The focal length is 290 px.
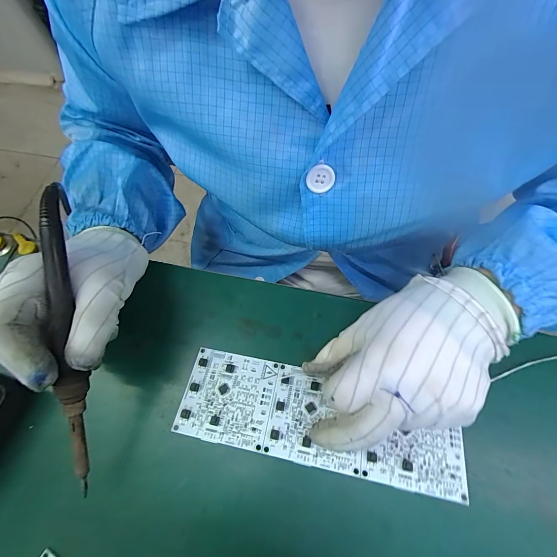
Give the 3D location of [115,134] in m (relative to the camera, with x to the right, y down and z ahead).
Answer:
(-0.170, -0.151, 0.305)

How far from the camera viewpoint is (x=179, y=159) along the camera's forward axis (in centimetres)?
24.4

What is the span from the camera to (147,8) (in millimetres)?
165

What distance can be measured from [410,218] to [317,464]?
18.8 cm

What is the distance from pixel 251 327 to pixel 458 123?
0.21 metres

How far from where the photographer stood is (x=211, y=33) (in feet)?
0.59

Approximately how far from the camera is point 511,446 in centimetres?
21.2

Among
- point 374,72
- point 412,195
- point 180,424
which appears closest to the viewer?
point 374,72

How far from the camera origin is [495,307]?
190 mm

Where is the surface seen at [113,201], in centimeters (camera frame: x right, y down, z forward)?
(-14.9, -7.0, 26.4)

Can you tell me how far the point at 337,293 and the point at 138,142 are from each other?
0.952 feet

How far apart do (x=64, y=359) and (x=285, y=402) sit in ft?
0.50

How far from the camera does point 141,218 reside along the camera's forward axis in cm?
28.7

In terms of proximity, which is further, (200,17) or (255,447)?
(255,447)

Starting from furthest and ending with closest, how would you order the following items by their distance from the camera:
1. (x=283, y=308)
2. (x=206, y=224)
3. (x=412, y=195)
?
1. (x=206, y=224)
2. (x=283, y=308)
3. (x=412, y=195)

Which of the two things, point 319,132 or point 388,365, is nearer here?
point 388,365

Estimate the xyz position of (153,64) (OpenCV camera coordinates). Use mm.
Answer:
(-81, -138, 189)

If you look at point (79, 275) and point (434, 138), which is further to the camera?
point (79, 275)

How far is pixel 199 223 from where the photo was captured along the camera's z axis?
45.8 cm

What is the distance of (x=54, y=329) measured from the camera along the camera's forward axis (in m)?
0.18

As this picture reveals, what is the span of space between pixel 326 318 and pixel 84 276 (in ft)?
0.62

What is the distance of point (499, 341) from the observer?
0.623 feet

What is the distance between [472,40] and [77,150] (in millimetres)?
317
